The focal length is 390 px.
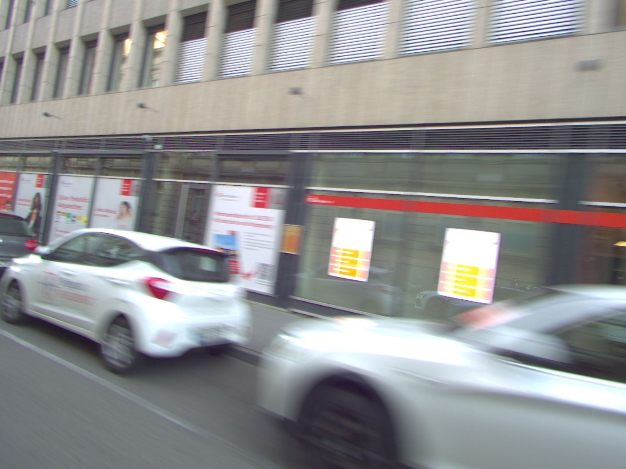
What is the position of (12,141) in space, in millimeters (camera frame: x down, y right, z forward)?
(-3596, -12122, 15511)

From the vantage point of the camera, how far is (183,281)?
4220 mm

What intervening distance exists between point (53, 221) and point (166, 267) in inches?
470

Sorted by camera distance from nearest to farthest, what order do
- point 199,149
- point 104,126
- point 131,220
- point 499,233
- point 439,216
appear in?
point 499,233, point 439,216, point 199,149, point 131,220, point 104,126

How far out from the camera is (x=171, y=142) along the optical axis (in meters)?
10.9

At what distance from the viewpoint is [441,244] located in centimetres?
765

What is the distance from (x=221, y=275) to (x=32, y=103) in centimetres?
1462

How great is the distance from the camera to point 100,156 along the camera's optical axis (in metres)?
12.3

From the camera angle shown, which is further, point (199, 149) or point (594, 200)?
point (199, 149)

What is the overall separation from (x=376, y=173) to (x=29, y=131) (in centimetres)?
1394

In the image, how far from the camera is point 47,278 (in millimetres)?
4855

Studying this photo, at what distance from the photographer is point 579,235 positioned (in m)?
6.09

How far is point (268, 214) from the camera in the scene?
9043 mm

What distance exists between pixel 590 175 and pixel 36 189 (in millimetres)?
16727

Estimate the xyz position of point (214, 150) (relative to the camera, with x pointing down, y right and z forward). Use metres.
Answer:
(-2.09, -2.55, 10.01)

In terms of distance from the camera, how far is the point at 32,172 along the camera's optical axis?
684 inches

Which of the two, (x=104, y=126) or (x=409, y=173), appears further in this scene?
(x=104, y=126)

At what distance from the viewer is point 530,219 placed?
6.43 metres

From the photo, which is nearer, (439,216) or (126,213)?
(439,216)

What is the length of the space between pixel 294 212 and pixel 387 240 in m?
2.15

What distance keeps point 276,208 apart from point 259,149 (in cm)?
148

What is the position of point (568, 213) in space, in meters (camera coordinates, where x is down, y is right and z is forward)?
(-0.31, 4.05, 6.20)

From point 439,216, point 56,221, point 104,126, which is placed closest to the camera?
point 439,216
